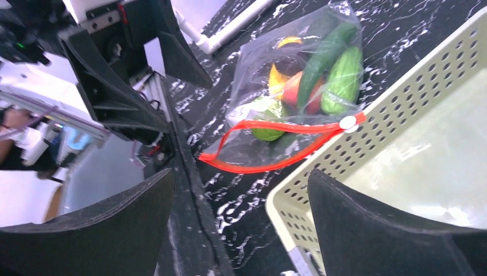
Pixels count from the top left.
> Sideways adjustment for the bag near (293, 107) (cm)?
7.2 right
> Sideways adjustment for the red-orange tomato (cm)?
7.1 right
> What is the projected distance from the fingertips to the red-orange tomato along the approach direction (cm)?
20.0
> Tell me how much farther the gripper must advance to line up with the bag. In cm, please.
17.2
